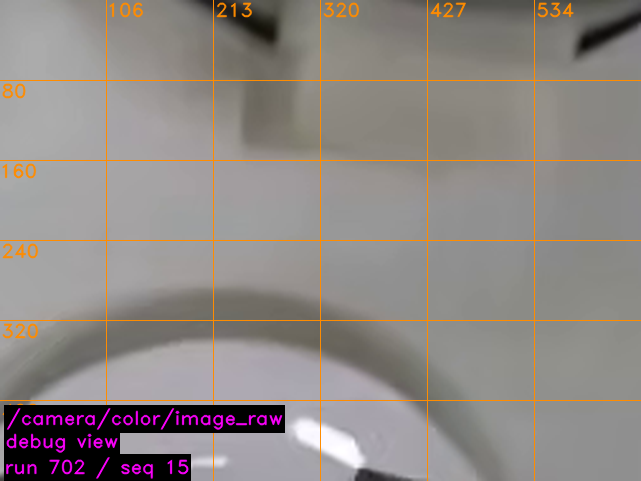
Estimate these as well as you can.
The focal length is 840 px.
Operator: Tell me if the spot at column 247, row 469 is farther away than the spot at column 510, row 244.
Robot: no
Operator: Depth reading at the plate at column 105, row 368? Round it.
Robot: ~38cm
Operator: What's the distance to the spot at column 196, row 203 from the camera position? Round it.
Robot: ~42cm
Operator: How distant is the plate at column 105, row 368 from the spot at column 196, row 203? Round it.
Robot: ~10cm
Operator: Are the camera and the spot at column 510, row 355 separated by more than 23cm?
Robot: yes
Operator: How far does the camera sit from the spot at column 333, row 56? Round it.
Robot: ~24cm
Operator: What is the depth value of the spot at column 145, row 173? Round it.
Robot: ~42cm
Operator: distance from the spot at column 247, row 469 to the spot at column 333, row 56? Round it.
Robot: ~24cm
